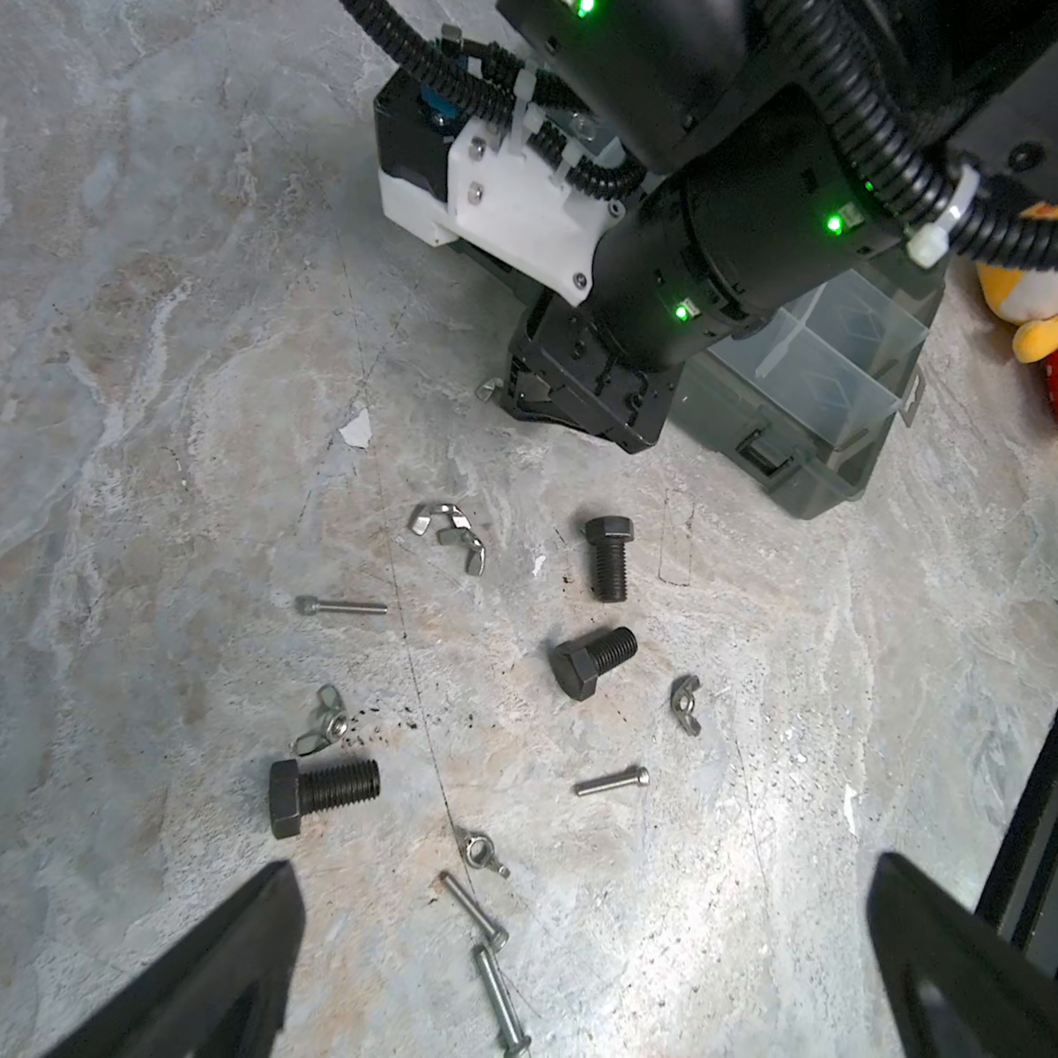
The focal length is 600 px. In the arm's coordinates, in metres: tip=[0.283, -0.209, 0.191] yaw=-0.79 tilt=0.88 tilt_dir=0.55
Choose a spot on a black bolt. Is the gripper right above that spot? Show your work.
Black bolt: at (303, 791)
Where the gripper would land: (481, 823)
Offset right in the picture: about -0.071 m
Offset up in the picture: about 0.013 m
Picture right, in the arm's axes = (cos(yaw), sin(yaw)) = (cos(-0.79), sin(-0.79)) = (0.704, -0.710)
Picture up, in the arm's axes = (-sin(yaw), cos(yaw)) = (0.710, 0.704)
Move = offset right * picture right + offset up * picture up = -0.071 * (0.704, -0.710) + 0.013 * (0.710, 0.704) = (-0.041, 0.060) m
Target = tip + move = (0.283, -0.209) + (-0.041, 0.060) = (0.242, -0.149) m
Length of the move = sqrt((-0.041)^2 + 0.060^2) = 0.073 m
Lined up (within 0.02 m)? 0.073 >= 0.02, so no
